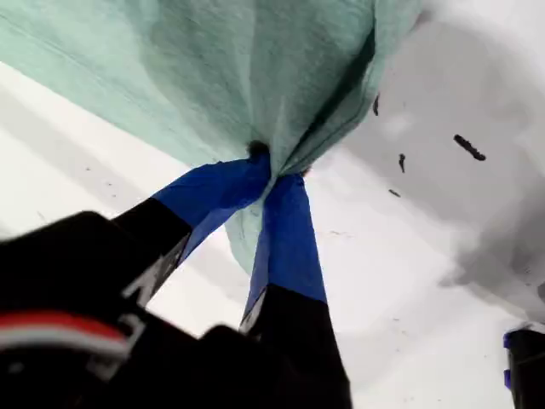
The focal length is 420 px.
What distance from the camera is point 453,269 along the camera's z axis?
0.719 ft

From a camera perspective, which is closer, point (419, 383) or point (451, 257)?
point (451, 257)

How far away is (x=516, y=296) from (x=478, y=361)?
0.07 meters

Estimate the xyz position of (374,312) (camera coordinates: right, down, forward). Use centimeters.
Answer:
(6.5, 6.7, 26.2)

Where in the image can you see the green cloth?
(214,77)

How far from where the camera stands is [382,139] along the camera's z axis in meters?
0.18

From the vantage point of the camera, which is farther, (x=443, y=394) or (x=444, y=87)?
(x=443, y=394)

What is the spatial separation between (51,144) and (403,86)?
20.2cm

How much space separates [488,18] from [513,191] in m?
0.08

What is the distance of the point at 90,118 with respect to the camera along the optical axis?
0.23m

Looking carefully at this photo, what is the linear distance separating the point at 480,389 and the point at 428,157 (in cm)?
19.0

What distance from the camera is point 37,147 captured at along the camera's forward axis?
257 mm

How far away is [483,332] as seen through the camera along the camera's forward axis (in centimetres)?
24.3

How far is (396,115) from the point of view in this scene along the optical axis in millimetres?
172

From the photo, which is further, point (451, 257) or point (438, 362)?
point (438, 362)

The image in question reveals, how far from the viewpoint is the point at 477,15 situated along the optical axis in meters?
0.14

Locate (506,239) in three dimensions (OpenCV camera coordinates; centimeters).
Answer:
(11.0, 1.6, 19.7)

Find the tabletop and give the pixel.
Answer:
[409, 282]

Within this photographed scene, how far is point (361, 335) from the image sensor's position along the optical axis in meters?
0.28
